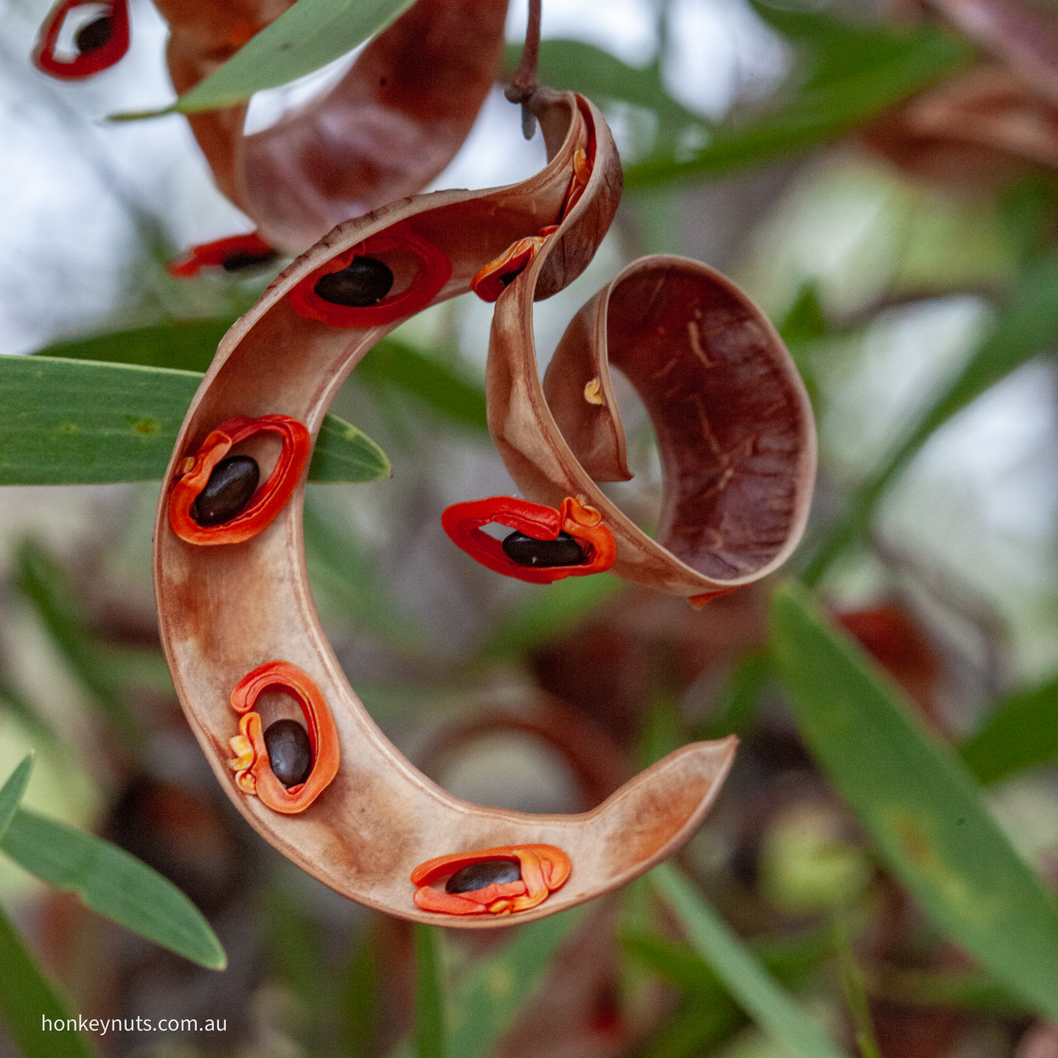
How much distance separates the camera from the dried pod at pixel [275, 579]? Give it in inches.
I'd estimate 4.0in.
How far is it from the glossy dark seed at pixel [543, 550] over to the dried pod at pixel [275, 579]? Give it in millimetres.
Looks like 19mm.
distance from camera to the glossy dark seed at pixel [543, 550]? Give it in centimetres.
It's about 9.5cm away.
